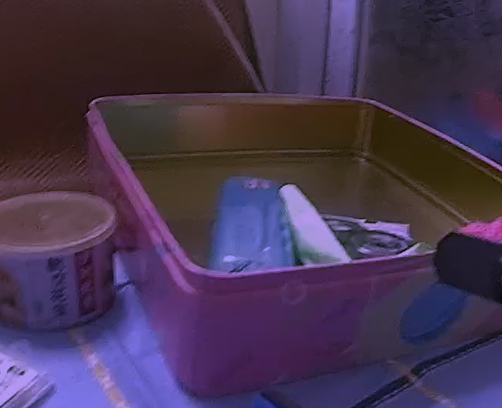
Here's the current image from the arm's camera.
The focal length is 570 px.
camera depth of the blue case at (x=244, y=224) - 37.0 cm.
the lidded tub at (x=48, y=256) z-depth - 29.0 cm.
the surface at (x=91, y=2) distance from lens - 50.1 cm.
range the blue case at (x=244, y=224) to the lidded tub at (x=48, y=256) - 13.1 cm.
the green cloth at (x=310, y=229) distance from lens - 37.8 cm.
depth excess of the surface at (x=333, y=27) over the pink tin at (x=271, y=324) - 43.1 cm.
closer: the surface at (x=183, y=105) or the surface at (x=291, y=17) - The surface at (x=183, y=105).
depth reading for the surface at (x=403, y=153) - 56.2 cm.
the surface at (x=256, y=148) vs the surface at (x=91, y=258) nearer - The surface at (x=91, y=258).
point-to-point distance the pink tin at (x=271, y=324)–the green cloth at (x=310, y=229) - 12.3 cm.
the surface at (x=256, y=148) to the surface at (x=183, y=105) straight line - 9.1 cm.
